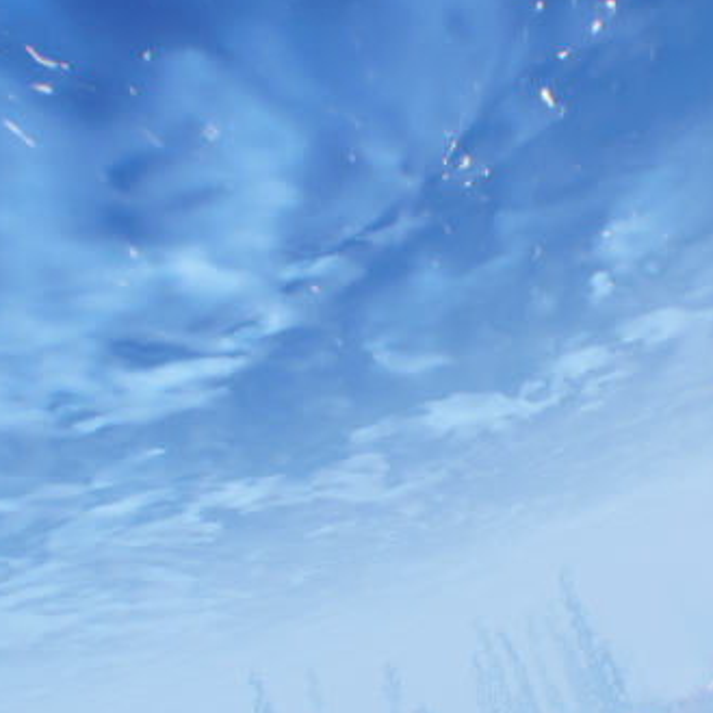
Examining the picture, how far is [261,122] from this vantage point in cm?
977

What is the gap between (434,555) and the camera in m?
40.1

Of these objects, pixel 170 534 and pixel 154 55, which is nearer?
pixel 154 55

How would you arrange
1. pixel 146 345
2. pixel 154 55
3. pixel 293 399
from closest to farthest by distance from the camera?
pixel 154 55
pixel 146 345
pixel 293 399

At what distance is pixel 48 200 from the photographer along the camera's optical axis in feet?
33.1

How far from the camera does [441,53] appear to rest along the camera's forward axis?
9.45m

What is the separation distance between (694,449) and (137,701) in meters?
50.7

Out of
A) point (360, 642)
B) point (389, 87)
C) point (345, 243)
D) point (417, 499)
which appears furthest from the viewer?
point (360, 642)

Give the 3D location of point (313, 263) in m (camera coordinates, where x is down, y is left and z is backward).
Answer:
(-1.47, 0.63, -12.53)

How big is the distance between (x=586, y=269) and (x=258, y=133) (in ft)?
26.6

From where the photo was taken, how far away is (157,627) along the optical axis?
35.0 meters

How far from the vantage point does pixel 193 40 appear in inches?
340

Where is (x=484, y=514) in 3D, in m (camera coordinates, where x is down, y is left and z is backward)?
(8.11, -6.54, -33.99)

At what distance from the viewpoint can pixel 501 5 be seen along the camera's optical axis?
905 cm

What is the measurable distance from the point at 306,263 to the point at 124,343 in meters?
3.54

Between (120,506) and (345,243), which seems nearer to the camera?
(345,243)

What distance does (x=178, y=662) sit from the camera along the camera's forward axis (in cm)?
4697

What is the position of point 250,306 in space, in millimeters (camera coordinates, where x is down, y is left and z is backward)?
(-761, 1767, -13177)

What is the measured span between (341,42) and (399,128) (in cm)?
163

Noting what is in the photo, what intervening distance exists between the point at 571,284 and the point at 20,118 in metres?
10.7

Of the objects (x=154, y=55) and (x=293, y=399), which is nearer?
(x=154, y=55)

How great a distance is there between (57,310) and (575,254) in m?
9.51

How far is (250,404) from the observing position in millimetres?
16464
